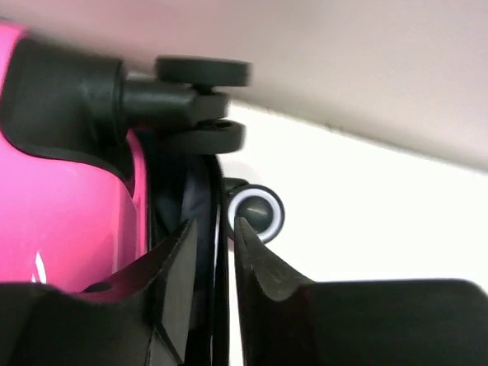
(1) If the robot picked up the luggage at (43, 204), which horizontal direction would it need to carry it to reach the white-ringed wheel at (255, 213)?
Solution: right
(2) Okay, so there's the white-ringed wheel at (255, 213). Is the luggage at (43, 204) closer to the camera than that, or farther?
Solution: closer
